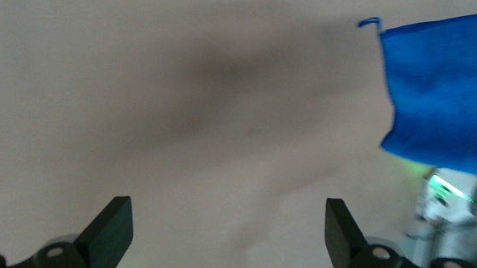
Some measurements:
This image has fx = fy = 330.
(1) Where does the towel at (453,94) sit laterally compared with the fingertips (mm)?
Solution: 238 mm to the right
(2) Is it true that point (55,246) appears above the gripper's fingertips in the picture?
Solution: no
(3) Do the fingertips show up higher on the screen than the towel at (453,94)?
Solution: no
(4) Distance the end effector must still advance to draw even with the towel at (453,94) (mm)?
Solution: 204 mm
